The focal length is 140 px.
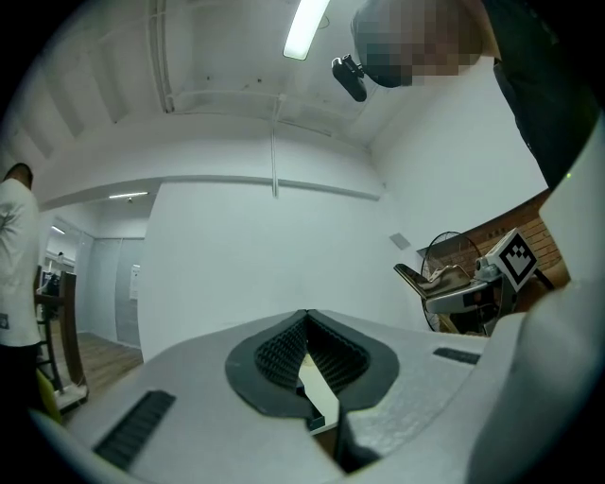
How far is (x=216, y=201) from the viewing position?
38.87 inches

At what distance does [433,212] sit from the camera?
111.6 centimetres

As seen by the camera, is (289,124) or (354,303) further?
(289,124)

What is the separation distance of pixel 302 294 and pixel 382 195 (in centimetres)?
148.9

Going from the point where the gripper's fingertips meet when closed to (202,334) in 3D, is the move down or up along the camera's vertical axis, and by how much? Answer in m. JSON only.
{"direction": "down", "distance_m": 0.535}

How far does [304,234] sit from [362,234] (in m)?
0.603

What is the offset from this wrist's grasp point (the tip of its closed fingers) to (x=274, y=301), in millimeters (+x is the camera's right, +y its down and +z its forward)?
(-204, 353, 796)

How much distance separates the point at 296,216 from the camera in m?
1.164

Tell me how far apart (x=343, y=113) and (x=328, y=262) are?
1.821 metres

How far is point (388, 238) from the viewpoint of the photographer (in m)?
1.450

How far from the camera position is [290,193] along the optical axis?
122.3cm

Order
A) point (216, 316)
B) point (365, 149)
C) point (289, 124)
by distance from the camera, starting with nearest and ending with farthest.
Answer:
point (216, 316)
point (289, 124)
point (365, 149)

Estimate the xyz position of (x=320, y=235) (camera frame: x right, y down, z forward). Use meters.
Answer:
(0.143, -0.041, 1.181)

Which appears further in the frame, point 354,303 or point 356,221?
point 356,221

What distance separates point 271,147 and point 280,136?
252 millimetres

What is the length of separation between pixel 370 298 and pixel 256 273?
38.18 inches

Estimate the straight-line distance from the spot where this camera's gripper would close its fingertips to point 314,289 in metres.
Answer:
0.958

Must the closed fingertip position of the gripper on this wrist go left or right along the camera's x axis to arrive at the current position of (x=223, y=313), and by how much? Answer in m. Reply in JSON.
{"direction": "left", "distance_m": 0.517}

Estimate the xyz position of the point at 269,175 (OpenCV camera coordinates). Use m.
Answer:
(-0.293, -0.567, 1.152)

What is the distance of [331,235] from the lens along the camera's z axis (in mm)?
1214

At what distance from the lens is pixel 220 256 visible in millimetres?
883

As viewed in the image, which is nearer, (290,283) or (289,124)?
(290,283)

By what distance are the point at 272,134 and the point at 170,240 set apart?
1.423 metres

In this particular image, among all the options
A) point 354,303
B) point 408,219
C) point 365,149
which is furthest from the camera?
point 365,149

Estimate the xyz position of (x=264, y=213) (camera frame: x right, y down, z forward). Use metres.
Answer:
(-0.310, -0.217, 1.084)

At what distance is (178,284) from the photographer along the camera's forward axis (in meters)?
0.730

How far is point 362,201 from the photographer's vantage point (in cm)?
149.8
